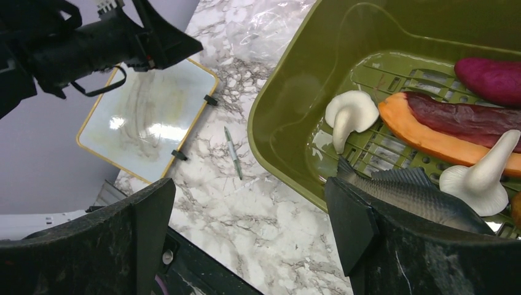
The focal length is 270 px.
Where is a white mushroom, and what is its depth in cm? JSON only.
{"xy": [351, 110], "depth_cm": 39.2}
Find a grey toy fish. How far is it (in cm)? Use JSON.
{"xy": [402, 187], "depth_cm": 32.7}
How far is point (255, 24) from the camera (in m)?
0.655
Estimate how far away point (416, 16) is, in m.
0.341
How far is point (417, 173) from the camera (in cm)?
32.6
